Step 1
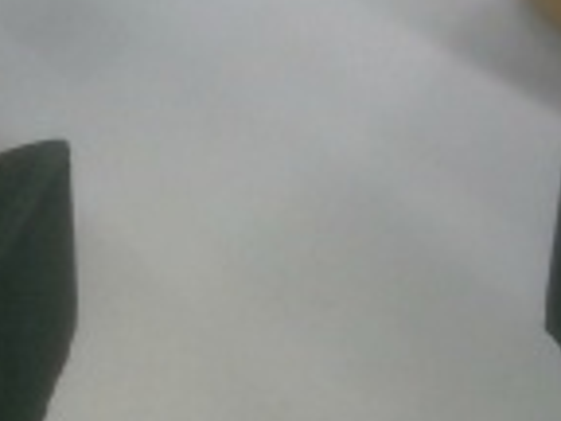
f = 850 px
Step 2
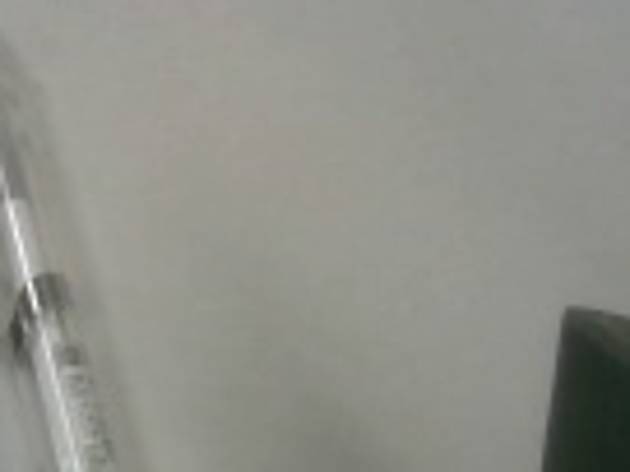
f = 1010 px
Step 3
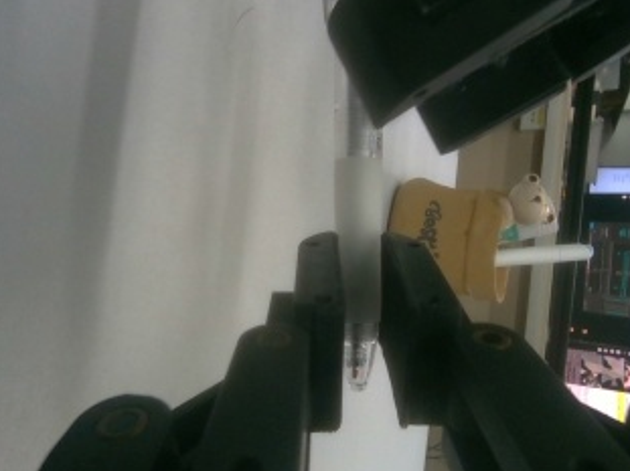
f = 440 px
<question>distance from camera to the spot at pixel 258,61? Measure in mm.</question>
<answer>177 mm</answer>
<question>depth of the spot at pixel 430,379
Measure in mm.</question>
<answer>72 mm</answer>
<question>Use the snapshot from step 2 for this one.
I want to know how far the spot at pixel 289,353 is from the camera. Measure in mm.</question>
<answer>159 mm</answer>
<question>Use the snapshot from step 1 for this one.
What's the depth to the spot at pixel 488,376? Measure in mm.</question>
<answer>202 mm</answer>
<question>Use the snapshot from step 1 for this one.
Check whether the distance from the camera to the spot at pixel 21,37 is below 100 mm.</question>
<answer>No</answer>
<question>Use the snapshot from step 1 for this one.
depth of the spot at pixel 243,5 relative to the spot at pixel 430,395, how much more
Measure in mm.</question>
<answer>79 mm</answer>
